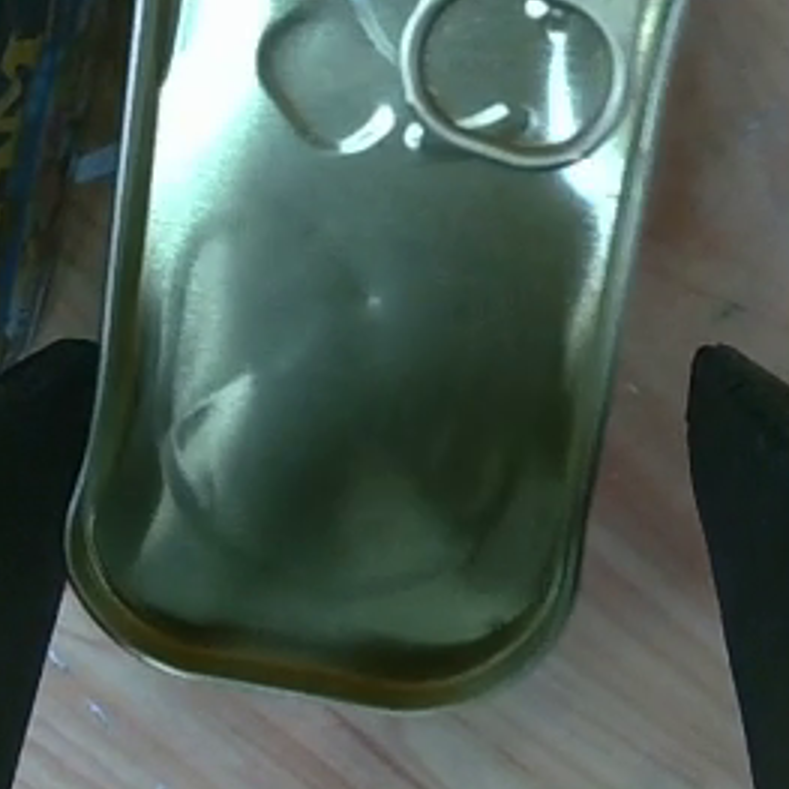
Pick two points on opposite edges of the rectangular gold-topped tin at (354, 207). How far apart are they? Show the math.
True span ≈ 5.2 cm
Endpoints: (128, 170), (634, 255)
Apparent span = √((634 − 128)² + (255 − 170)²) = 513 px
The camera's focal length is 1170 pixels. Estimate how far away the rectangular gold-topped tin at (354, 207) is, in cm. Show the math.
Depth = focal length × true span ÷ apparent span = 1170 × 5.2 ÷ 513 = 11.9 cm
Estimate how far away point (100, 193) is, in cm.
16.5
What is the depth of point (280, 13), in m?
0.116
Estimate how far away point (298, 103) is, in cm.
11.7
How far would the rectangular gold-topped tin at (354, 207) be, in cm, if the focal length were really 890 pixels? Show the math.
Depth = focal length × true span ÷ apparent span = 890 × 5.2 ÷ 513 = 9.0 cm
